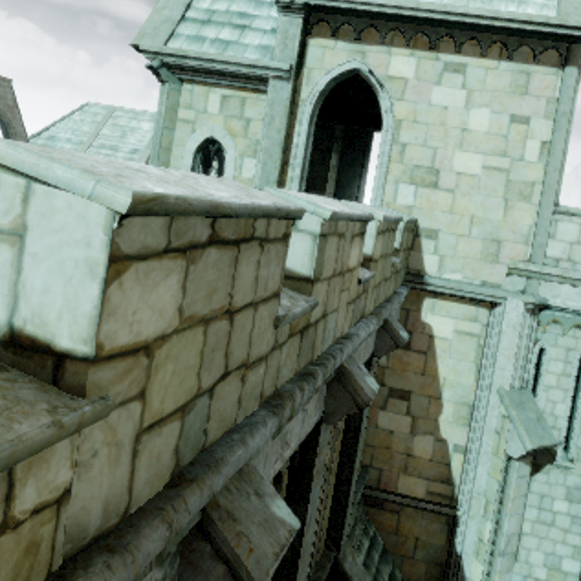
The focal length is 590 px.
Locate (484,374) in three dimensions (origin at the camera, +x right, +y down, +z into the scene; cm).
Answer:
(422, 179, 1236)

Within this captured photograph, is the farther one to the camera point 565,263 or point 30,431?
point 565,263

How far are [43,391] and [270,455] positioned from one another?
2.80 m

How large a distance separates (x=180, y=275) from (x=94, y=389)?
0.65 meters

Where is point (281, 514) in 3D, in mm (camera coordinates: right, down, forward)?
(-23, 1374, 3883)

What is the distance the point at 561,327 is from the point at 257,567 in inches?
415

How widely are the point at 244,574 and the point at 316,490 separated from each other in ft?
12.2

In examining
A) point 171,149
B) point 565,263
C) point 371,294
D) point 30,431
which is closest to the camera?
point 30,431

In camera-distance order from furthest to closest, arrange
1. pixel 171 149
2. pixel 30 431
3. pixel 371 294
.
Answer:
pixel 171 149, pixel 371 294, pixel 30 431

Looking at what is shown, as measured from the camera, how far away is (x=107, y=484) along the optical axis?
8.66 ft

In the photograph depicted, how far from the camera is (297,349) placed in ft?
16.7

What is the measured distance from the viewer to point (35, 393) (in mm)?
2348

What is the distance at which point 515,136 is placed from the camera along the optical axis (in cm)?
1171

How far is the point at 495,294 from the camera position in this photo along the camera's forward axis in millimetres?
11923

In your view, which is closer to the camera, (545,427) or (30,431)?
(30,431)

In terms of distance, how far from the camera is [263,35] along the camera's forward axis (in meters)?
13.2

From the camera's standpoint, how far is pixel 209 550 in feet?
11.4

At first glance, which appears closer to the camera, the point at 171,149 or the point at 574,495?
the point at 574,495

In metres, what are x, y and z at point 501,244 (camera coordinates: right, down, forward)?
(4.57, -1.00, 12.06)

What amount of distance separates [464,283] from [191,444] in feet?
32.3

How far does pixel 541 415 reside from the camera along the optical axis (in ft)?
39.5

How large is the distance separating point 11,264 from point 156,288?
536 millimetres

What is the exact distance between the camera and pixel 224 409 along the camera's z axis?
12.3 feet
